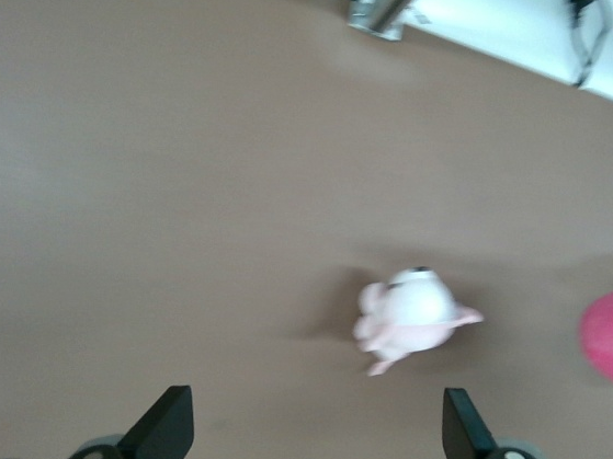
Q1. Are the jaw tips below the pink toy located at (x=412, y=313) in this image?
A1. yes

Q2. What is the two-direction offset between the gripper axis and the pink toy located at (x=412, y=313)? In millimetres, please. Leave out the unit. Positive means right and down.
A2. 96, 49

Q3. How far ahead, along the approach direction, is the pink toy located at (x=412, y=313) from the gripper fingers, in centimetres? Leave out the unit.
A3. 37.4

